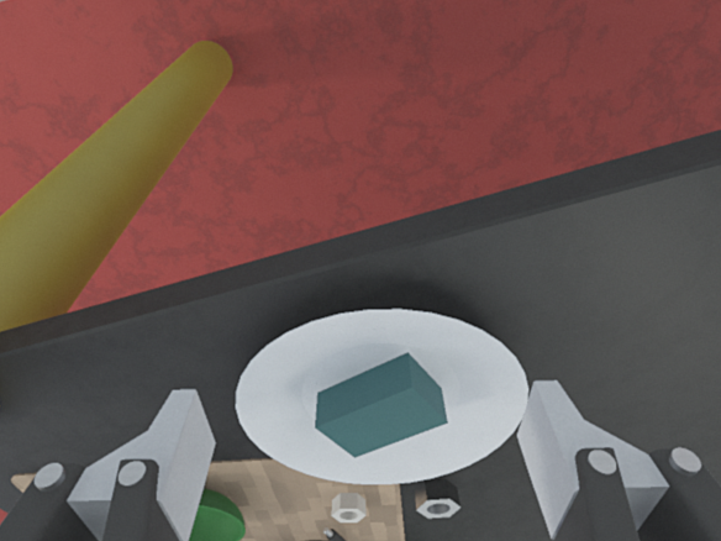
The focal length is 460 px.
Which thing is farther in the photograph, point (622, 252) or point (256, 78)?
point (256, 78)

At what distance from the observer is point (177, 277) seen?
126.0 centimetres

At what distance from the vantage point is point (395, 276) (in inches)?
10.03

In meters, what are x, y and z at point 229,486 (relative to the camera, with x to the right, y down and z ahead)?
(-0.112, 0.183, 0.397)

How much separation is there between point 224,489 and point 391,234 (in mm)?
288

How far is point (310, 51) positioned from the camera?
0.901 meters

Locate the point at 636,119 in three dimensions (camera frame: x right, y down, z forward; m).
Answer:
(0.597, -0.328, 0.994)

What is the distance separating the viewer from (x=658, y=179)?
220 mm

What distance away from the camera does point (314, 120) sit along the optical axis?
98.8 cm

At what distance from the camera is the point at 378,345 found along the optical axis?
282 millimetres

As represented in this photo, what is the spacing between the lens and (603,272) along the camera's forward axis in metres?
0.255

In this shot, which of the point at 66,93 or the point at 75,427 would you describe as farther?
the point at 66,93

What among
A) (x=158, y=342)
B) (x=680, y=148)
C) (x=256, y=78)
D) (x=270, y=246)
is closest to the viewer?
(x=680, y=148)

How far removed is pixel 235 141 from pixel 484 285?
88.3 cm

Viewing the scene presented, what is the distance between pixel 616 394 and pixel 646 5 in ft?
2.841

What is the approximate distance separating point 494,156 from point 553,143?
131 millimetres

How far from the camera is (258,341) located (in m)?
0.287
